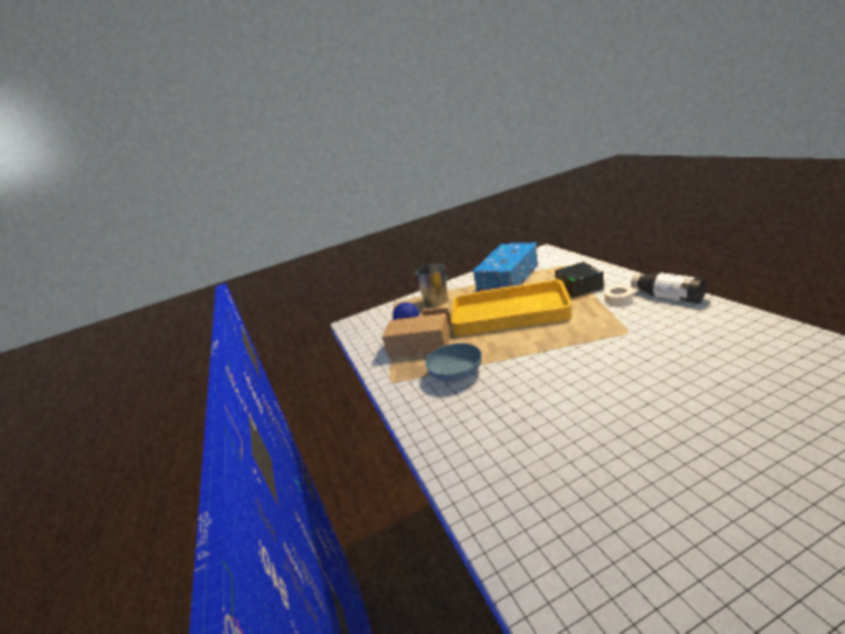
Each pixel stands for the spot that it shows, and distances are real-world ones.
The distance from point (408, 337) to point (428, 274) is 204 mm.
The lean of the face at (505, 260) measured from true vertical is 89°.
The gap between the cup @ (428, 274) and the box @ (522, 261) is 60 mm.
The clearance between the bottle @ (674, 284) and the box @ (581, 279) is 57 mm.
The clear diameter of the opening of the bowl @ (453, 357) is 95 mm.
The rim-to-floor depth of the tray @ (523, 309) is 23 mm.
